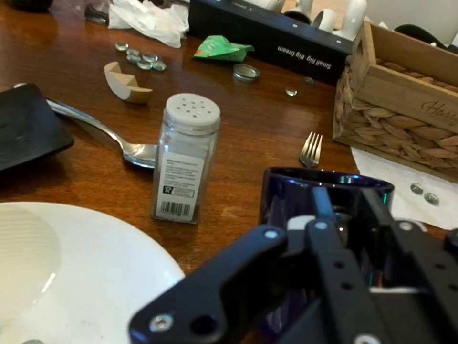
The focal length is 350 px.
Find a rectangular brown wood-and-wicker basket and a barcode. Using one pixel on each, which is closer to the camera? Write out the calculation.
Rectangular brown wood-and-wicker basket: pixel (432, 111), depth: about 44.3 cm
Barcode: pixel (178, 209), depth: about 29.7 cm
Compare the depths: 29.7 < 44.3
Answer: barcode
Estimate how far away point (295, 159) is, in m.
0.436
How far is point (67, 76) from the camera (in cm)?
43.0
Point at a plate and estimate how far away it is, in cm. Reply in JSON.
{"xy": [72, 269], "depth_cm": 24.3}
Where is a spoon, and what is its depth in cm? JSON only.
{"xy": [138, 153], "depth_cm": 34.4}
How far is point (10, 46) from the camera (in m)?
0.442
